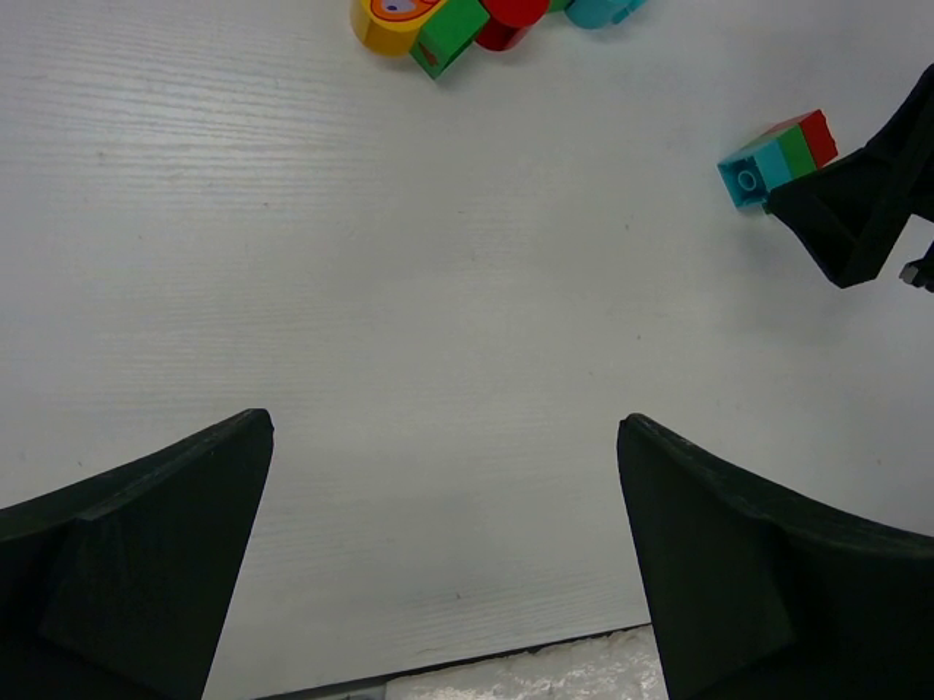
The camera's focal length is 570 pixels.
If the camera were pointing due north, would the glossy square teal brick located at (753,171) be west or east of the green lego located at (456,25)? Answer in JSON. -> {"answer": "east"}
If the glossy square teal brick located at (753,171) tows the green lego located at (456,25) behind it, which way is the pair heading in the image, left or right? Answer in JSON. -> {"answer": "right"}
